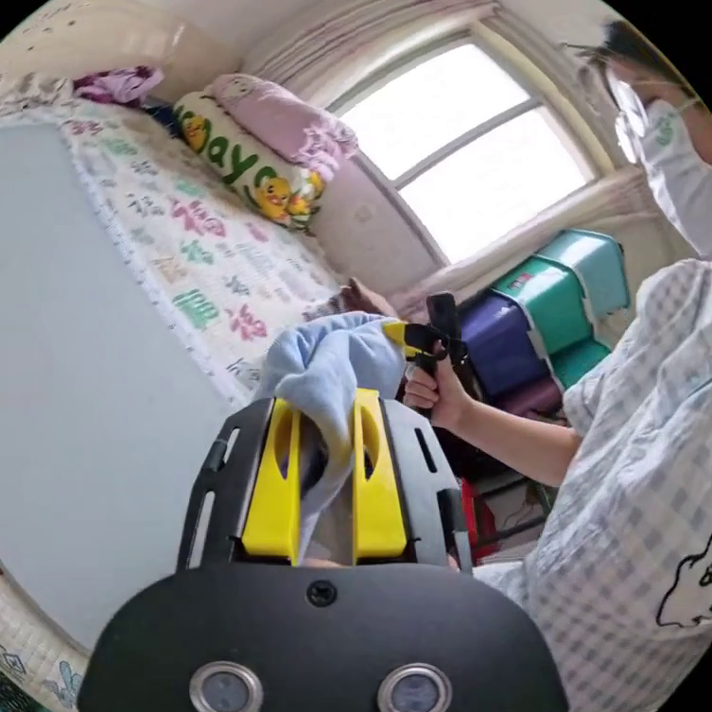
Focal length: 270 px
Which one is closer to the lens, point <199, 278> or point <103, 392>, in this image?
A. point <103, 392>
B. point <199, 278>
A
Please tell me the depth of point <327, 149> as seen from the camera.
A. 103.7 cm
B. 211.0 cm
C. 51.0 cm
A
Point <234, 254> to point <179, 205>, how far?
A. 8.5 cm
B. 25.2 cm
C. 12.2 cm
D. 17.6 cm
B
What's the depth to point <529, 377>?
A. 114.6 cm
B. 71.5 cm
A
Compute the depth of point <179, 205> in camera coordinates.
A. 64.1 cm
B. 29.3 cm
A
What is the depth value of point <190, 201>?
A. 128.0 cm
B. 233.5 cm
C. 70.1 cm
C
